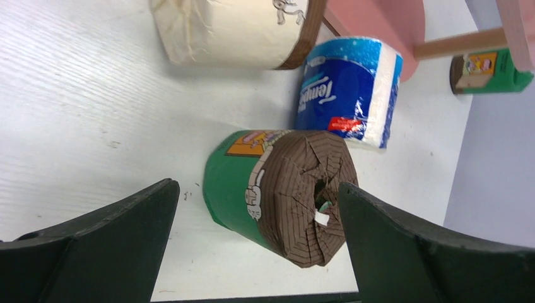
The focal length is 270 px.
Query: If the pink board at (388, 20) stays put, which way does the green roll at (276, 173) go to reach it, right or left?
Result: right
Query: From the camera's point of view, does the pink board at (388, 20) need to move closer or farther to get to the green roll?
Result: closer
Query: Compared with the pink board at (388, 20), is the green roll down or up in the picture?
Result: down
